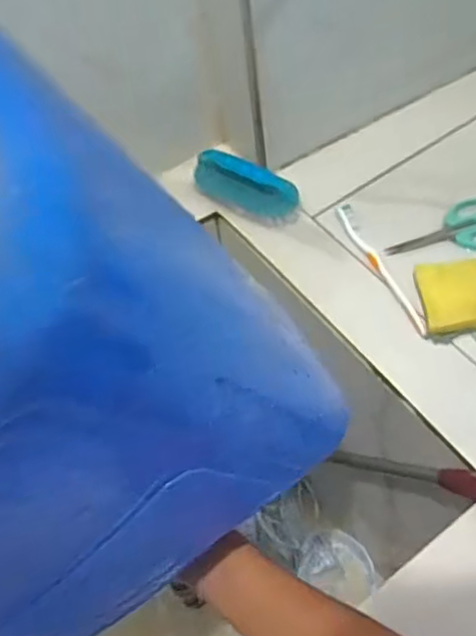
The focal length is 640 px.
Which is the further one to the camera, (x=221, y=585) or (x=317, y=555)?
(x=317, y=555)

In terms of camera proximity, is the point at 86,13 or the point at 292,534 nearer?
the point at 86,13

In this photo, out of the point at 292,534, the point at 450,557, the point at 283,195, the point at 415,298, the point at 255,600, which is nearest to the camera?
the point at 255,600

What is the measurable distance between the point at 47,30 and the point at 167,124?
14.7cm

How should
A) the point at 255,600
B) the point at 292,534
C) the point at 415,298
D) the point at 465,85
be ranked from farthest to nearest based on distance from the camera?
the point at 292,534 → the point at 465,85 → the point at 415,298 → the point at 255,600

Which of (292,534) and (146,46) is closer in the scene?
(146,46)

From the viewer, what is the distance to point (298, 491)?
3.015 ft

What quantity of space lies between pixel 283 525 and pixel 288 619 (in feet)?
1.65

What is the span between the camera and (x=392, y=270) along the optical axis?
2.033ft

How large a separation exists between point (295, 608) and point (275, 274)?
334 millimetres

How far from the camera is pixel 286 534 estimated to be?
2.909 ft

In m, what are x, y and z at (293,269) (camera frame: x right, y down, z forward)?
(0.057, -0.047, 0.646)

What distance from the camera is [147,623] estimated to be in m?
0.82

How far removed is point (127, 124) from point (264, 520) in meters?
0.54

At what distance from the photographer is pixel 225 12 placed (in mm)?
647

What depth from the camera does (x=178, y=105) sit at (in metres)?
0.69

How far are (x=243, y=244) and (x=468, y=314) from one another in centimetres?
24.4

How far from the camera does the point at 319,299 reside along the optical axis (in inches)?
24.70

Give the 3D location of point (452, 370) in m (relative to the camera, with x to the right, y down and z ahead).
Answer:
(0.198, 0.049, 0.570)

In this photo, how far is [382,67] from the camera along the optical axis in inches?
27.35

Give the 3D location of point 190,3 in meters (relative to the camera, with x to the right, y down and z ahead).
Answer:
(-0.041, -0.292, 0.633)

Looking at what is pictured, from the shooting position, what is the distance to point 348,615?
0.40 meters

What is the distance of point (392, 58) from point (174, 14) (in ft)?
0.76
